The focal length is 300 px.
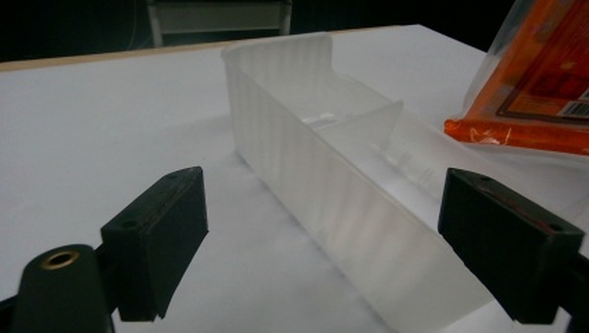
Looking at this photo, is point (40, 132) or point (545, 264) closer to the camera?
point (545, 264)

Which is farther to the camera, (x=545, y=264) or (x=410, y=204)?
(x=410, y=204)

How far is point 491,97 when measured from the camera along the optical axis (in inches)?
12.17

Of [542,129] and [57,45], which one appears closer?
[542,129]

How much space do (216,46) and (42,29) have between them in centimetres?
144.9

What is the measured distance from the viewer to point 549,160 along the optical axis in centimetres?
34.0

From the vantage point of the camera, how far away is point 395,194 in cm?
26.4

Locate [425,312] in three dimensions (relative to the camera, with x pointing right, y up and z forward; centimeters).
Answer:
(6.7, -7.5, 15.1)

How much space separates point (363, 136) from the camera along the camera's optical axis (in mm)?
265

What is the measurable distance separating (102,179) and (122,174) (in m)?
0.01

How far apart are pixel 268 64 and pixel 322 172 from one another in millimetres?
140

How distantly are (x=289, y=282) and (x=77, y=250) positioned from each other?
5.89 inches

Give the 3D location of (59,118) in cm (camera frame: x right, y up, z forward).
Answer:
(-22.2, 4.5, 28.3)

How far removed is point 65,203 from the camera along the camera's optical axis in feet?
0.70

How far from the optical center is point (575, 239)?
0.06 meters

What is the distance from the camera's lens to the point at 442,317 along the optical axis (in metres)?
0.15

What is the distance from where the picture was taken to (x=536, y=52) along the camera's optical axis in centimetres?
27.6

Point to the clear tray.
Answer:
(341,188)

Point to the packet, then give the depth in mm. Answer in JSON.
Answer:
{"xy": [535, 77], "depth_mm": 288}
